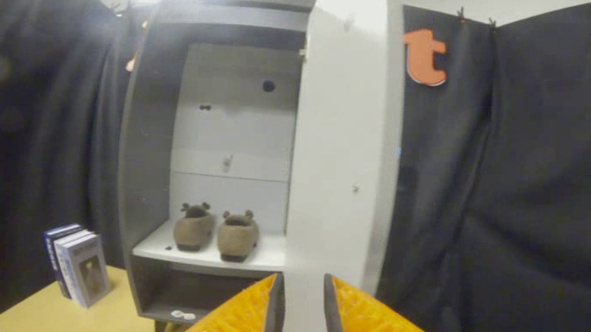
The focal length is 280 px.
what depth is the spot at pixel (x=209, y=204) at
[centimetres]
77.1

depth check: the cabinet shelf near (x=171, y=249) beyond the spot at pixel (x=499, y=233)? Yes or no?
no

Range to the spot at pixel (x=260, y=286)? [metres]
0.130

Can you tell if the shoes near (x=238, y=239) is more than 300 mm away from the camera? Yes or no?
yes

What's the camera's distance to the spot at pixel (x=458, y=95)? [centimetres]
81.6

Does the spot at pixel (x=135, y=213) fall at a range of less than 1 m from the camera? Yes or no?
yes

